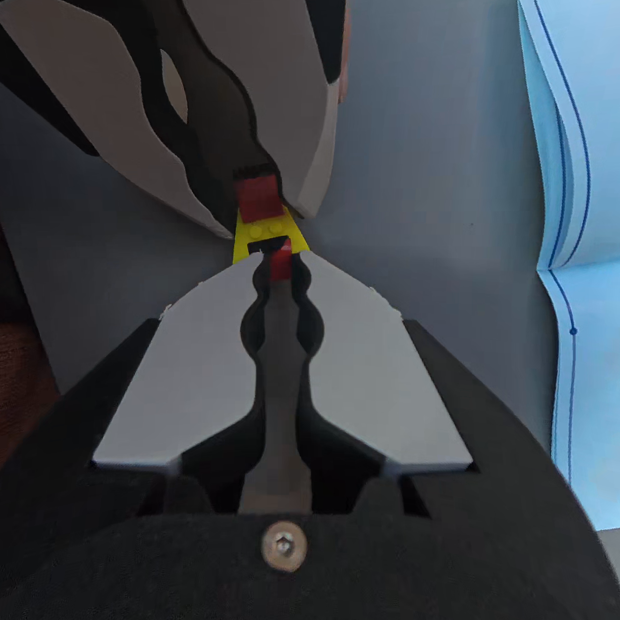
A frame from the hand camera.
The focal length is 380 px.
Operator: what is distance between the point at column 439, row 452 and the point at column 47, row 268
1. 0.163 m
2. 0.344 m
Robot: 1
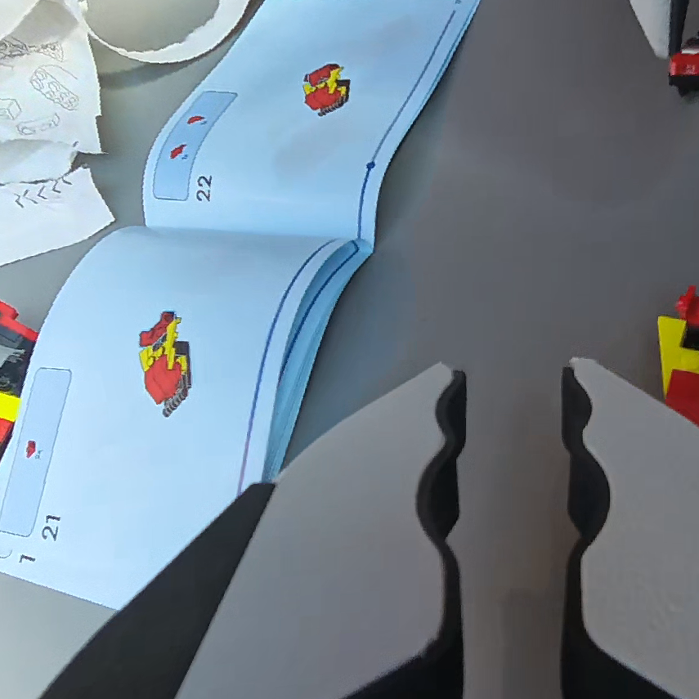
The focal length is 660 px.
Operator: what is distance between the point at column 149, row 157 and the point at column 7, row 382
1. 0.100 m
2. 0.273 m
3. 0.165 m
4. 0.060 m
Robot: 1
